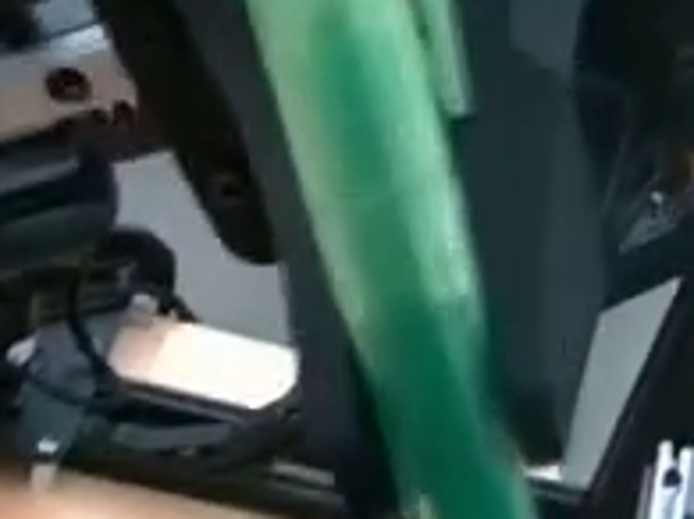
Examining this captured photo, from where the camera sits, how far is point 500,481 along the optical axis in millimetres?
97

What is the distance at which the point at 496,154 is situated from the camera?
109mm

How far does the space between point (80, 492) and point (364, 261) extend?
21.89 inches

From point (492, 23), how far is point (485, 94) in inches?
0.42

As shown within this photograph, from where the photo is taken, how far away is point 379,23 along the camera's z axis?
0.089 metres

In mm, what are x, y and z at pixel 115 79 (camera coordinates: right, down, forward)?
(-32, -25, 168)

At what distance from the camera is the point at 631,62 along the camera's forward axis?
0.486 feet

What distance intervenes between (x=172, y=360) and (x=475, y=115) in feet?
2.125

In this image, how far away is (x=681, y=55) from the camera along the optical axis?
149mm

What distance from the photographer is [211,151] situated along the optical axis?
15.5 centimetres

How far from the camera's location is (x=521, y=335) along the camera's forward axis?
0.098 meters

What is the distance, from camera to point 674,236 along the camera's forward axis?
1.866ft

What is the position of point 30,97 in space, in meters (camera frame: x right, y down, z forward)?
(-0.044, -0.022, 0.170)

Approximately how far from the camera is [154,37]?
14.4cm

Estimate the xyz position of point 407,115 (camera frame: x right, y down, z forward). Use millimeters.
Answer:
(5, -11, 90)
